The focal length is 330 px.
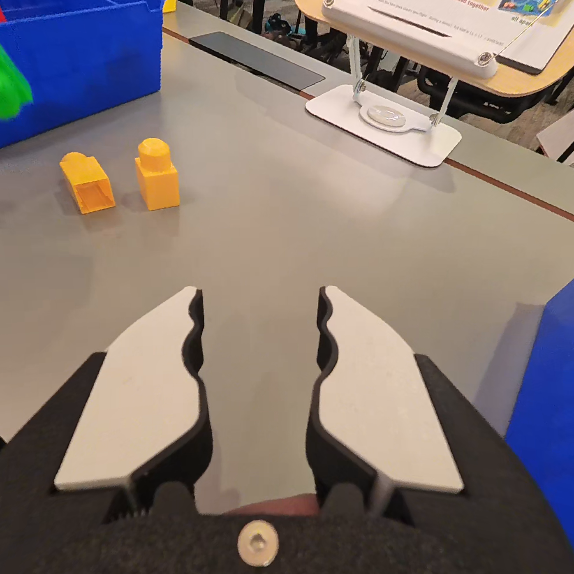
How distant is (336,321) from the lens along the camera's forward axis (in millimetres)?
105

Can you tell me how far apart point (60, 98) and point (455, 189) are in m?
0.497

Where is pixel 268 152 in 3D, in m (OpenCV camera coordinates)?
(-0.027, -0.171, 0.445)

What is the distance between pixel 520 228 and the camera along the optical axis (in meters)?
0.441

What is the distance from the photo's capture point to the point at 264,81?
0.589 meters

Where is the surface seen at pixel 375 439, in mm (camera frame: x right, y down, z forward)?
(18, 32, 68)

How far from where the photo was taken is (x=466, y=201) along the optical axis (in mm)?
461

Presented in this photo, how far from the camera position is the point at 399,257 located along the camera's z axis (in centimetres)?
35.9

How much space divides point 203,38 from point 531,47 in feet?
1.807

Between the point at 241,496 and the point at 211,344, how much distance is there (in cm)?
10.6

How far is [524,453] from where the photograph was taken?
0.683 ft

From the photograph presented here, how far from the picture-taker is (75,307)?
0.242 meters

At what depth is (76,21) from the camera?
348 millimetres

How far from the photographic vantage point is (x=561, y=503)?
151mm

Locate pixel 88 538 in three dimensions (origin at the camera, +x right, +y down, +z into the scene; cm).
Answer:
(-3.0, 3.8, 4.4)

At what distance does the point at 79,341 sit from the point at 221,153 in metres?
0.291
